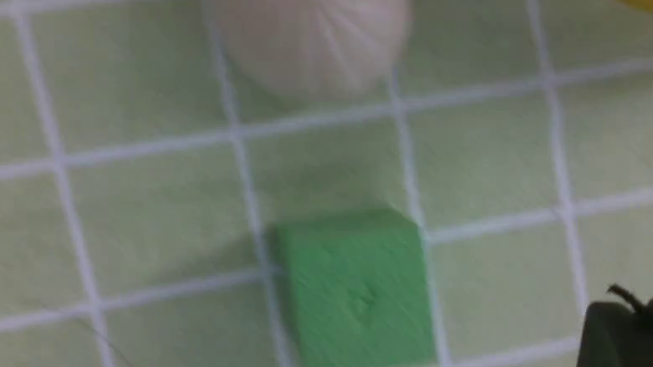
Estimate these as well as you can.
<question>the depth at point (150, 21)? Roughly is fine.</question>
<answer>Its depth is about 21 cm.</answer>
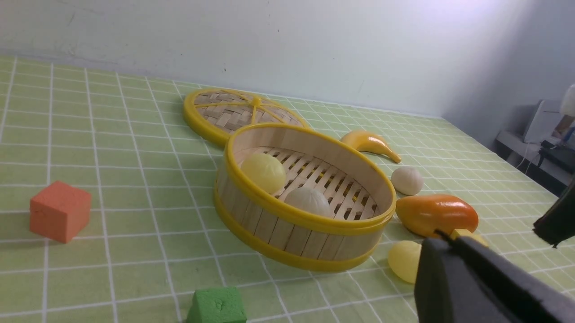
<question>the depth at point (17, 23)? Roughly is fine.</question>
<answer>Its depth is about 61 cm.</answer>
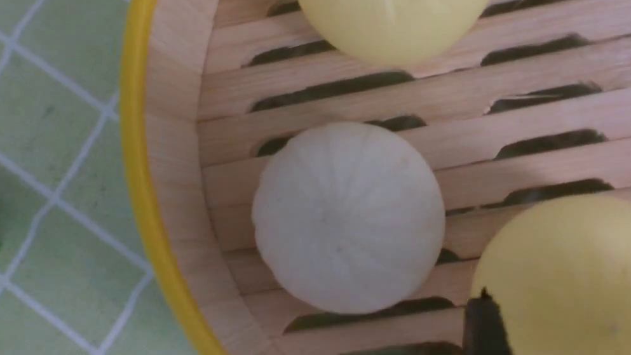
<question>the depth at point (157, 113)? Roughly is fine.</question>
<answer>Its depth is about 16 cm.</answer>
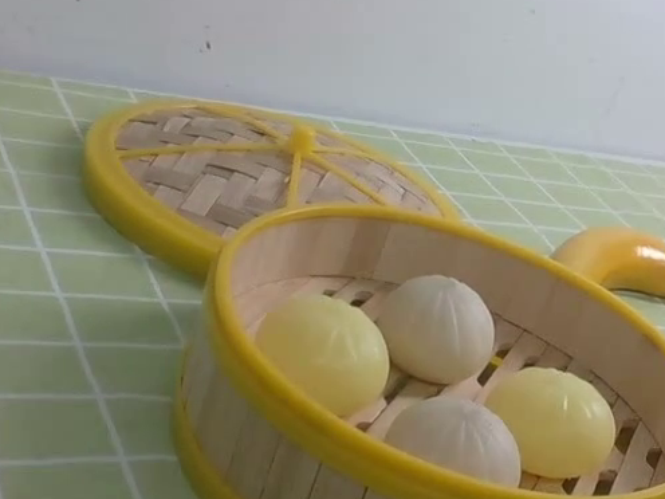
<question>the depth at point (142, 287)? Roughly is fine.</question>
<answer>Its depth is about 58 cm.</answer>
